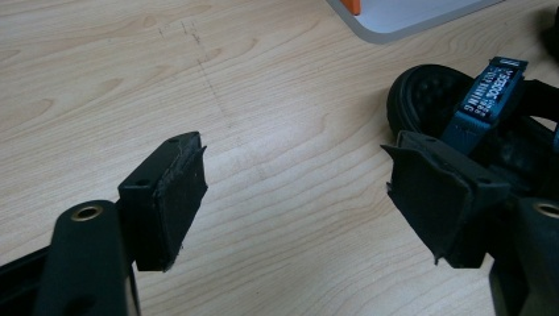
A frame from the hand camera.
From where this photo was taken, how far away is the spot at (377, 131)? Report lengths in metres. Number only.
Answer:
0.217
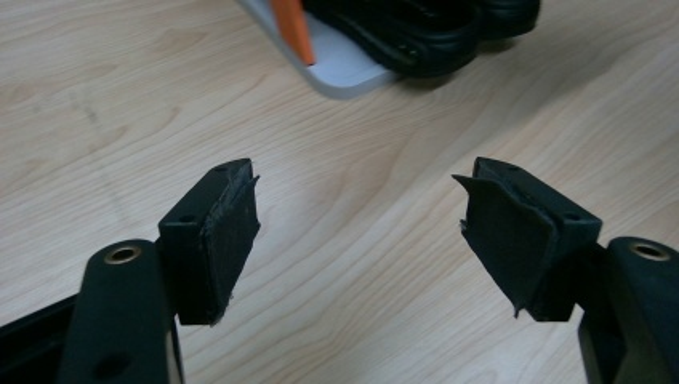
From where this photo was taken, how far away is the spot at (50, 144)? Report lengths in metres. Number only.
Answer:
0.205
